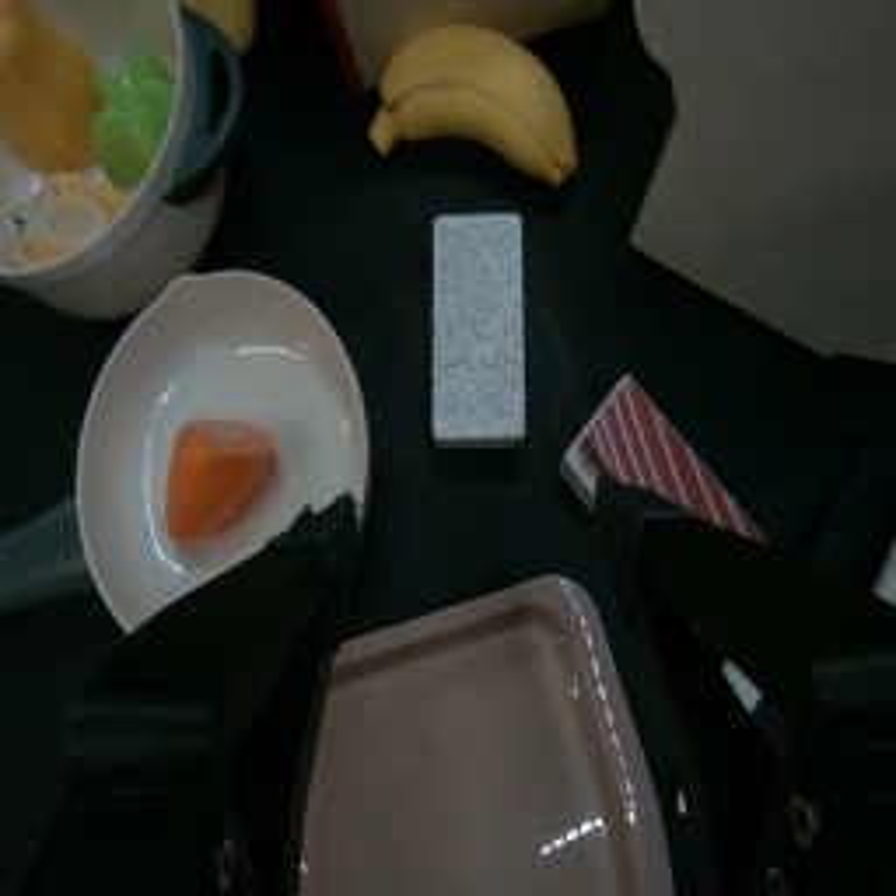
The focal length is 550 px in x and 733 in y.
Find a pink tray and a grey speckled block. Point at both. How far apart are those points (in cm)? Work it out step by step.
Pink tray: at (488, 754), depth ≈ 18.6 cm
Grey speckled block: at (477, 327), depth ≈ 19.7 cm
Gap in the image plane ≈ 11.0 cm
Depth gap = 19.7 − 18.6 = 1.1 cm
Total distance = √(gap in the image plane² + depth gap²) = √(11.0² + 1.1²) = 11.1 cm
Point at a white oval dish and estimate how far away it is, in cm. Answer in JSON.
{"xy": [302, 355], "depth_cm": 20.5}
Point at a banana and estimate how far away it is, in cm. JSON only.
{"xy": [477, 96], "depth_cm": 20.0}
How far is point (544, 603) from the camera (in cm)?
19.1
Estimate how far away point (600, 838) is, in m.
0.181
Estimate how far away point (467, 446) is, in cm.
19.9
